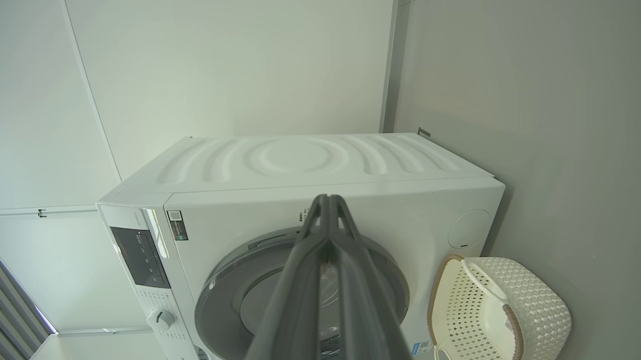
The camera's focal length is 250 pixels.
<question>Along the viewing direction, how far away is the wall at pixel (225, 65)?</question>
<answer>84.9 cm</answer>
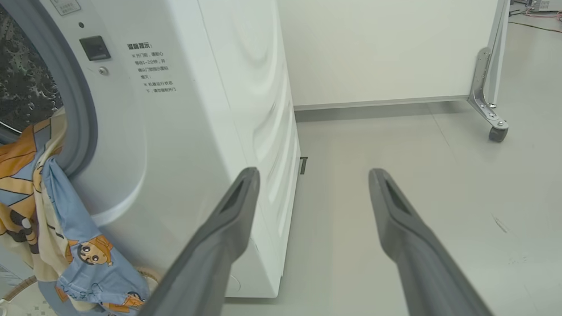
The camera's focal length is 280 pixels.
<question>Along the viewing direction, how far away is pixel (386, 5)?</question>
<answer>70.9 cm</answer>
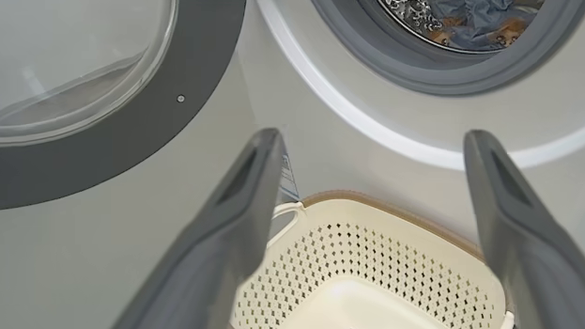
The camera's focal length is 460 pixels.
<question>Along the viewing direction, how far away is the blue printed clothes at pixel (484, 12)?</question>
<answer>51.7 cm</answer>
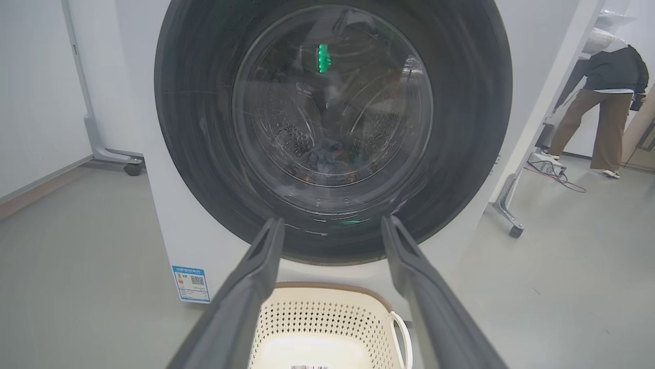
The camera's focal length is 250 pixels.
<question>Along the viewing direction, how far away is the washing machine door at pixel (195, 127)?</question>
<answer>30.8 cm</answer>
